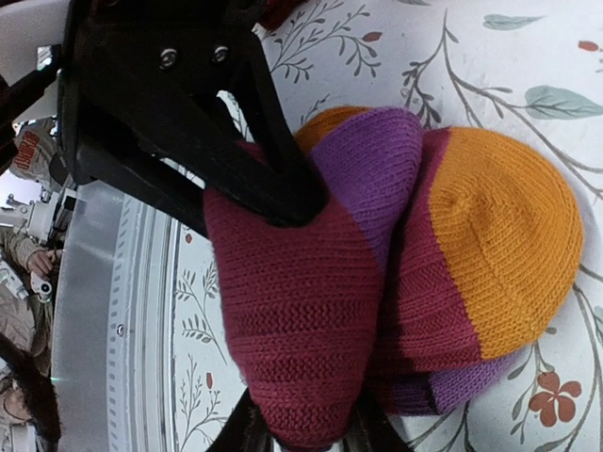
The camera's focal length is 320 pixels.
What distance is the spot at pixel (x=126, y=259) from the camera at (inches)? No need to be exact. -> 10
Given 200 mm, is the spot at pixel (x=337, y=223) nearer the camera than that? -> Yes
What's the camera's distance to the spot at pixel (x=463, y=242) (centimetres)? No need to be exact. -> 7
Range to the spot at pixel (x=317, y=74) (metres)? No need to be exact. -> 0.16
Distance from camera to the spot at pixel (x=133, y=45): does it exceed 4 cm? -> Yes
